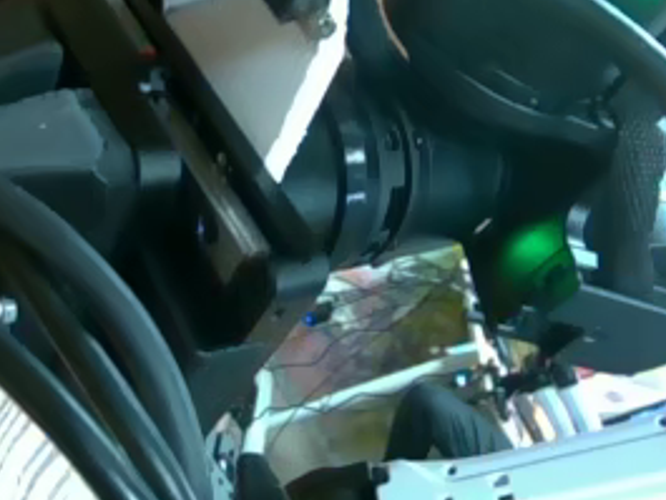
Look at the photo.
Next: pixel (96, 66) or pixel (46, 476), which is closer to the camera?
Closer: pixel (96, 66)
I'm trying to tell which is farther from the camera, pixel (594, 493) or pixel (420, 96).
The farther one is pixel (594, 493).
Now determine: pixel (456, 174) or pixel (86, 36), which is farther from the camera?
It's pixel (456, 174).
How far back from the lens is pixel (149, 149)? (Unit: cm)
Looks like 13.5 centimeters.
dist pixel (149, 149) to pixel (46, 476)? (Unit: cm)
approx 37.7 centimeters
